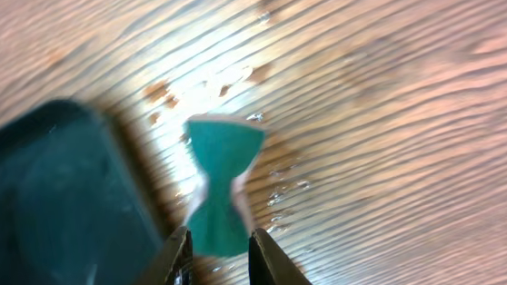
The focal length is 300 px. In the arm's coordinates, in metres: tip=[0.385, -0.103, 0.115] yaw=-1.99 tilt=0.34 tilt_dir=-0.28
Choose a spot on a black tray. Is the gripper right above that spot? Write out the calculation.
Black tray: at (31, 200)
Where the gripper would land: (228, 168)
Error right in the image: about -0.153 m
Error up in the image: about -0.028 m
Image right, in the arm's axes = (cos(yaw), sin(yaw)) = (cos(-1.99), sin(-1.99)) = (-0.407, -0.913)
Image up, in the arm's axes = (-sin(yaw), cos(yaw)) = (0.913, -0.407)
Move = error right * image right + error up * image up = -0.153 * (-0.407, -0.913) + (-0.028) * (0.913, -0.407) = (0.037, 0.151) m
New position = tip + move = (0.385, -0.103) + (0.037, 0.151) = (0.422, 0.048) m
Length of the move = sqrt(0.037^2 + 0.151^2) = 0.155 m
Lined up (within 0.02 m)? 0.155 >= 0.02, so no
